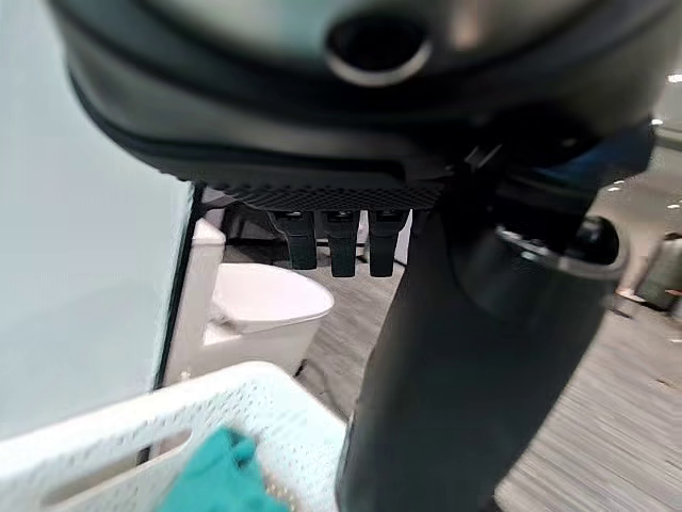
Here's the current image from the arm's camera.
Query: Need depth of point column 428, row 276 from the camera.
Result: About 68mm.
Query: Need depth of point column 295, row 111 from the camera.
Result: About 56mm.
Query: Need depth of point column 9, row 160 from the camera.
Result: About 176mm.
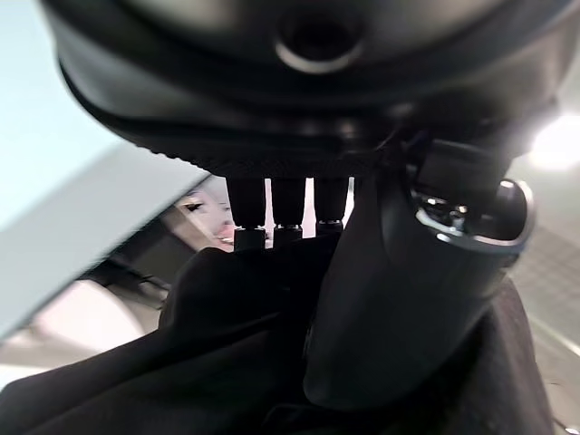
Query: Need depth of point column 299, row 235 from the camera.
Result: About 145mm.
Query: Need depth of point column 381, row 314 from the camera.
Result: About 69mm.
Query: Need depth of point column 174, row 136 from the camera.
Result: About 65mm.
